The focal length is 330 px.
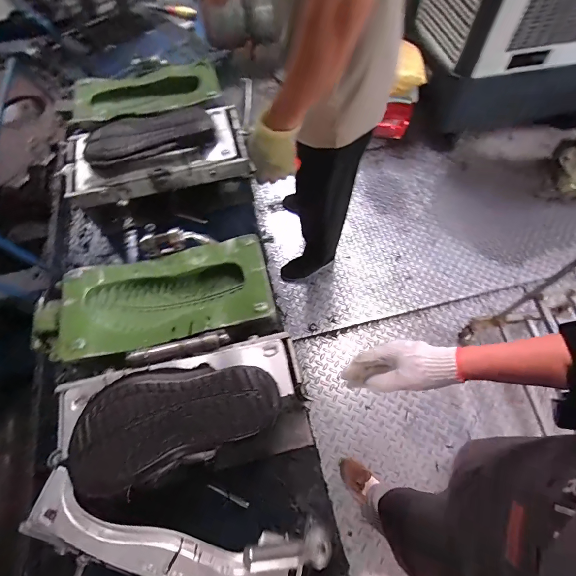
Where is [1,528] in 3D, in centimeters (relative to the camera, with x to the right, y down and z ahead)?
(-98.1, 82.4, 113.1)

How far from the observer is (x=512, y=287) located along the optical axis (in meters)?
1.391

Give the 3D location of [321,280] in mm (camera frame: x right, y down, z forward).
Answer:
(145, -33, 1442)

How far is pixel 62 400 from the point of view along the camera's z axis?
508 mm

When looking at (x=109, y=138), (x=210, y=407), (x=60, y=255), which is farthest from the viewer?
(x=60, y=255)

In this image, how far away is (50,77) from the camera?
1080 mm

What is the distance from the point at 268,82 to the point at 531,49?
1.462 meters

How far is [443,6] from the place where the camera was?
160.2cm

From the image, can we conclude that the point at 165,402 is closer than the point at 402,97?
Yes

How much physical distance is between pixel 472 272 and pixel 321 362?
2.564 ft

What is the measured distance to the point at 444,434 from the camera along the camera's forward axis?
117.1 centimetres

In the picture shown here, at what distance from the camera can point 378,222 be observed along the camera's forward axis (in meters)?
1.588

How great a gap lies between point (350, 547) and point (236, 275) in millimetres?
984

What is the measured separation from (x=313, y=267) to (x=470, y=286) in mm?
672

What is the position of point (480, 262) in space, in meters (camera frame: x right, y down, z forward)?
(0.857, -0.115, 1.469)

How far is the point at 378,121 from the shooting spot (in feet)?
5.863

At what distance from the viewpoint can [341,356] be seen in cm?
129.4

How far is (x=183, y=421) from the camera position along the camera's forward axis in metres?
0.445

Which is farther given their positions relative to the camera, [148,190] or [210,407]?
[148,190]

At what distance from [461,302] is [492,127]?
3.417 feet

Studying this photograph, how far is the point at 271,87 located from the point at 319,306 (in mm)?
1639

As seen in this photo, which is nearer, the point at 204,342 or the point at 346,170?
the point at 204,342

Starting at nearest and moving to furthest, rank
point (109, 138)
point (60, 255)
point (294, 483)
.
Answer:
point (294, 483)
point (109, 138)
point (60, 255)
